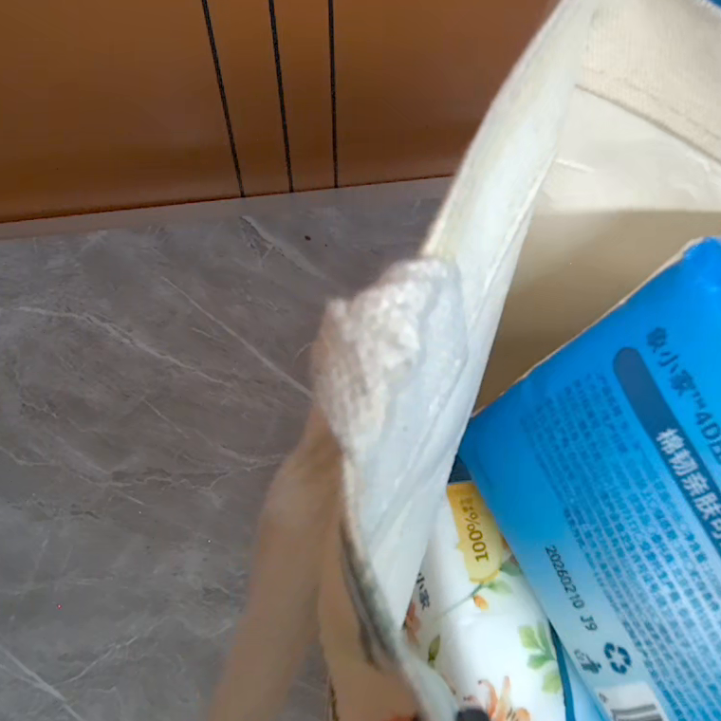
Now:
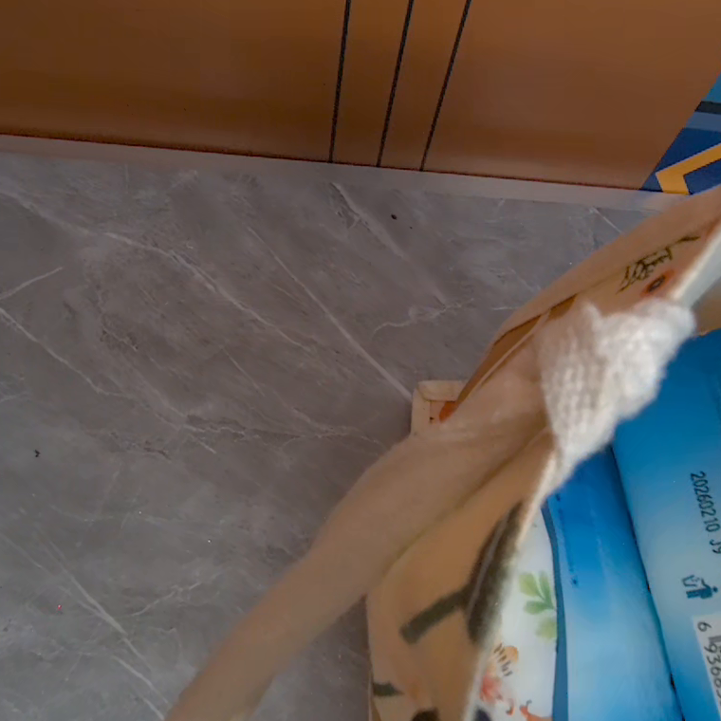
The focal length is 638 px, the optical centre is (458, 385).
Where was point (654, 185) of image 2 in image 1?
hidden
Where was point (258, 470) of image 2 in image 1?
[188, 513]
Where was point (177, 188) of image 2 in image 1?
[86, 251]
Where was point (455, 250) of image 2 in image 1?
[373, 260]
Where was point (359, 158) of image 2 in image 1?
[270, 188]
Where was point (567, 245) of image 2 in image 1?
hidden
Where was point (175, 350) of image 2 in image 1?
[95, 410]
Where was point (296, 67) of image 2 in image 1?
[180, 111]
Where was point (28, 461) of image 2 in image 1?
out of view
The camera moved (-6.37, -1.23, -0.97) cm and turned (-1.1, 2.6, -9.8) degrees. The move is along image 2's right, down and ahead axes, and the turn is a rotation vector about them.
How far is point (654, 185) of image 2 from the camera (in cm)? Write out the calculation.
Match in image 1: hidden, so can't triangulate
Depth by eye ~ 55.4 cm
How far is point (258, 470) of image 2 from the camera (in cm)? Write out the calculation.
Match in image 1: (188, 513)
Lens distortion: small, but non-square pixels can throw off triangulation
Depth by eye ~ 36.5 cm
